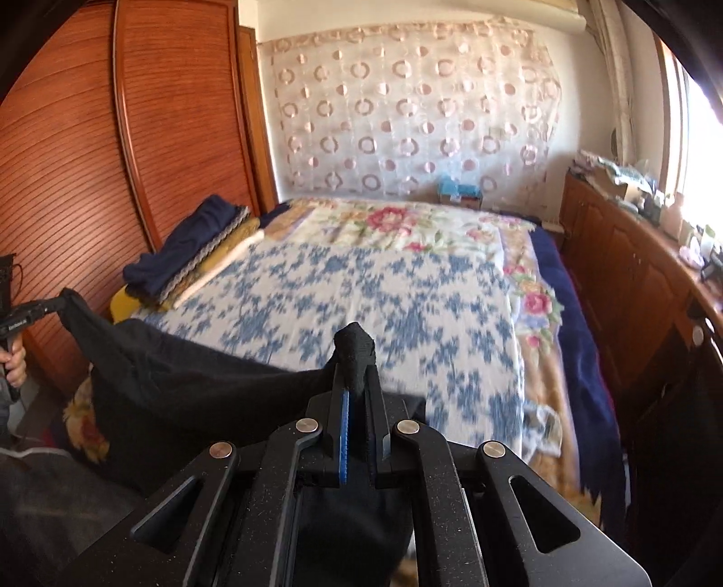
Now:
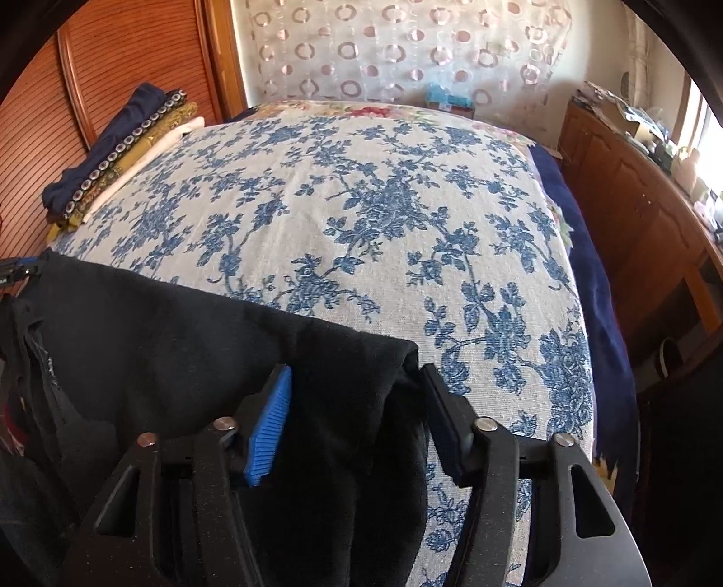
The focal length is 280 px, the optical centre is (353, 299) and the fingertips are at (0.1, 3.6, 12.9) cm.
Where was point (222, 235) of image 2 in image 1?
[312, 344]
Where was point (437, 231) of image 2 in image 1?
[436, 344]
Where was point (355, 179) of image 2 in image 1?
[389, 310]
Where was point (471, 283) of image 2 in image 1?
[452, 373]
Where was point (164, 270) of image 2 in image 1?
[275, 362]
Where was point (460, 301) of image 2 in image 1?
[445, 382]
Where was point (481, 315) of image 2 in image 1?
[456, 389]
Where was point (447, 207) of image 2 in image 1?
[443, 327]
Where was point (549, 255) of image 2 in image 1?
[503, 351]
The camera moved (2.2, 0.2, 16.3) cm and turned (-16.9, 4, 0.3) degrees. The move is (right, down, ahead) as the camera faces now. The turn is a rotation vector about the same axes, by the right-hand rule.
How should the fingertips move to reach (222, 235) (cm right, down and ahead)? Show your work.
In image 1: (312, 344)
Lens distortion: too large to triangulate
Estimated depth ≈ 19.4 cm
Right of the camera ≈ -10.1 cm
Down from the camera ≈ -4.9 cm
From the fingertips = (right, down, depth) − fingertips = (-10.1, -4.9, 19.4) − (0.1, 3.6, 12.9) = (-10.2, -8.5, 6.5) cm
Would the fingertips close on that exact spot? no
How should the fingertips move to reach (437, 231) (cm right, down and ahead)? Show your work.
In image 1: (436, 344)
Lens distortion: too large to triangulate
Estimated depth ≈ 18.3 cm
Right of the camera ≈ 5.8 cm
Down from the camera ≈ -4.7 cm
From the fingertips = (right, down, depth) − fingertips = (5.8, -4.7, 18.3) − (0.1, 3.6, 12.9) = (5.7, -8.3, 5.4) cm
Would the fingertips close on that exact spot? no
